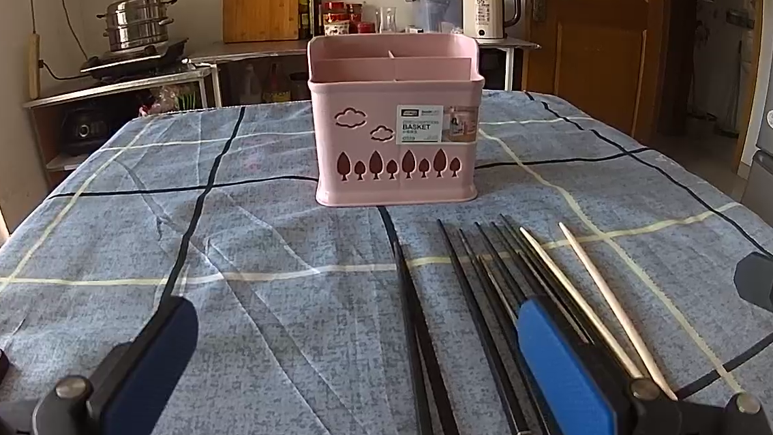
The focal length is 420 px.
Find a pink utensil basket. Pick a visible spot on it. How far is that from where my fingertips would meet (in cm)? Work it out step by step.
Where the fingertips would meet: at (354, 291), depth: about 13.1 cm
Pink utensil basket: at (393, 99), depth: about 33.6 cm
Ahead = object depth - fingertip depth = 33.6 - 13.1 = 20.5 cm
Right of the fingertips: about 3.1 cm
Down from the fingertips: about -10.2 cm
Total distance = sqrt(ahead^2 + right^2 + down^2) = sqrt(20.5^2 + 3.1^2 + (-10.2)^2) = 23.1 cm
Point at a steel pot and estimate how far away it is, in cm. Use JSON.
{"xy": [135, 22], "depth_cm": 125.7}
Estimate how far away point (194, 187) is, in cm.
41.2
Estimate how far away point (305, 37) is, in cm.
163.3
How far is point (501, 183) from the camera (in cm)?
39.9
